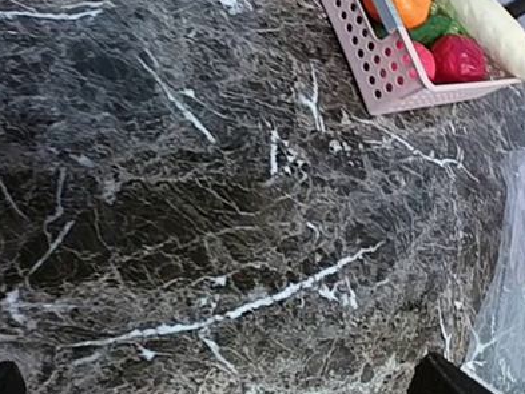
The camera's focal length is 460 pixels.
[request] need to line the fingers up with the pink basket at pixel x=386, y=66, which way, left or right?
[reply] Right
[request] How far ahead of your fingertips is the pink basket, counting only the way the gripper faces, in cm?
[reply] 33.5 centimeters
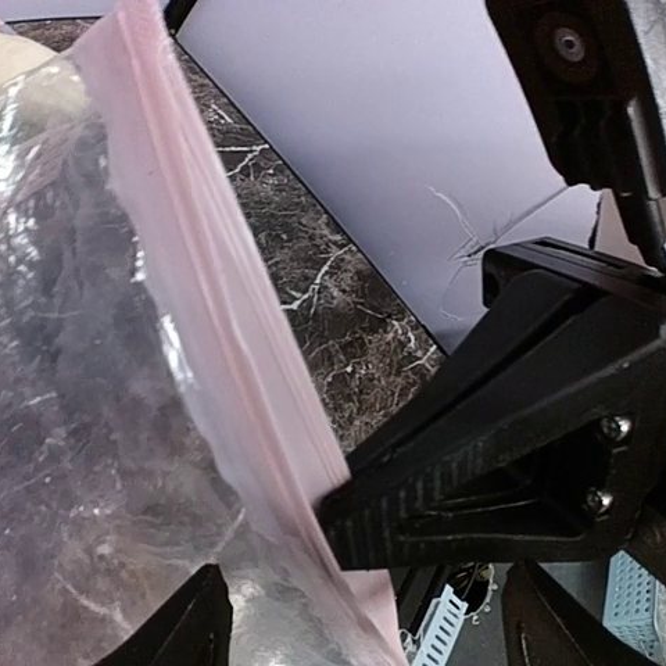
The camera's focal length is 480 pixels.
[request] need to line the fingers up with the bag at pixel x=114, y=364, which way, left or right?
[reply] Left
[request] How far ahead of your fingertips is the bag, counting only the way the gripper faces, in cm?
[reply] 21.9 centimeters
